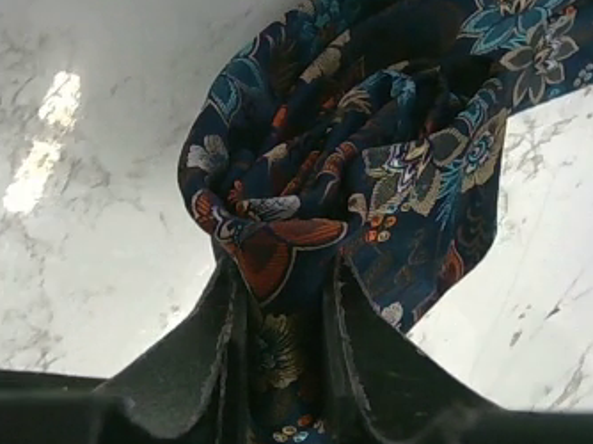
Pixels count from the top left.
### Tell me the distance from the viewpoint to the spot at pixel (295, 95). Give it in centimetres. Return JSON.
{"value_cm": 17.1}

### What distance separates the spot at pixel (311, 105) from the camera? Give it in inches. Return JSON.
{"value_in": 6.7}

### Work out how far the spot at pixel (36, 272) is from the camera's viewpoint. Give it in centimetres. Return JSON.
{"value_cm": 20.2}

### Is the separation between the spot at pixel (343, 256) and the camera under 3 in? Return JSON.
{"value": false}

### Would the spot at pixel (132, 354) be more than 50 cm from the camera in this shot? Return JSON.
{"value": false}

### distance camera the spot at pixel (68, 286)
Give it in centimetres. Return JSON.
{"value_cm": 21.0}

